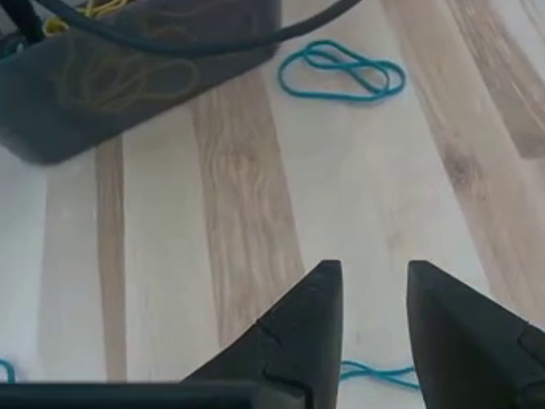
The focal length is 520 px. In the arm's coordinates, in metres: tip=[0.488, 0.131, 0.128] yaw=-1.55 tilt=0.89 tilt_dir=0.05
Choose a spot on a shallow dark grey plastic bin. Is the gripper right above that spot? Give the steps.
Shallow dark grey plastic bin: at (62, 94)
Going straight down, the gripper lands at: (362, 391)
Gap right in the image ≈ -0.151 m
Gap up in the image ≈ 0.137 m
Image right, in the arm's axes = (cos(yaw), sin(yaw)) = (cos(-1.55), sin(-1.55)) = (0.021, -1.000)
Image up, in the arm's axes = (-sin(yaw), cos(yaw)) = (1.000, 0.021)
Move = gap right × image right + gap up × image up = -0.151 × (0.021, -1.000) + 0.137 × (1.000, 0.021) = (0.134, 0.154) m
Goal = tip + move = (0.488, 0.131) + (0.134, 0.154) = (0.622, 0.285) m
Distance to move = √(0.134² + 0.154²) = 0.204 m
Lined up (within 0.02 m)? 0.204 ≥ 0.02, so no
